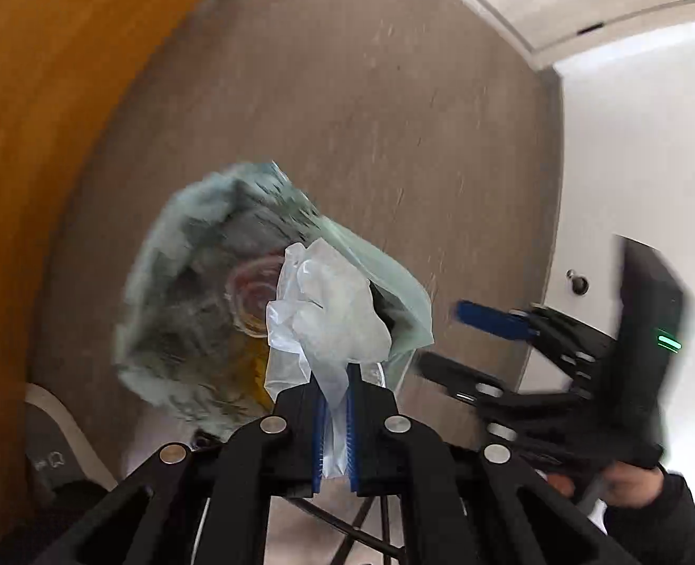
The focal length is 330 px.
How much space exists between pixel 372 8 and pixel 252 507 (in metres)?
0.819

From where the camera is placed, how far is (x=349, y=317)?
0.136 metres

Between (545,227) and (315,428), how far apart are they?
0.948 meters

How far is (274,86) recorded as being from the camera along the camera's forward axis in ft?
1.509

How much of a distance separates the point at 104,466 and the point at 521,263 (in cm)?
99.1

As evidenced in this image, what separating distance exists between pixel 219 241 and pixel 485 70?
0.845 m

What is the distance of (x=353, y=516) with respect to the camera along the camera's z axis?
58.5 cm

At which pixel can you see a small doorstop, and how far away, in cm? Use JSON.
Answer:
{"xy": [577, 284], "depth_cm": 62.3}

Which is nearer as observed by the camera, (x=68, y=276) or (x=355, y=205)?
(x=68, y=276)

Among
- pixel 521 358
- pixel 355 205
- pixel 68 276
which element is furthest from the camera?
pixel 521 358

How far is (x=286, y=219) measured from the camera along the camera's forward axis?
0.910 feet

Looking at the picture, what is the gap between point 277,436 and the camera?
75mm

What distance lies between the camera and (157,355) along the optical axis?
254 millimetres

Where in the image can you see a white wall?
[654, 180]

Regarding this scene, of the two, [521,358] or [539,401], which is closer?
[539,401]

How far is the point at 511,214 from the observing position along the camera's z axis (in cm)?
73.4

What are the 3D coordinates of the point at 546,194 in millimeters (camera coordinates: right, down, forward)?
(594, -258, 814)

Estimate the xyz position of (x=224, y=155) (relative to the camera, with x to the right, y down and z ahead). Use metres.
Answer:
(-0.182, -0.190, 0.436)

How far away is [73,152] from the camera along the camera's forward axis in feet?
0.773
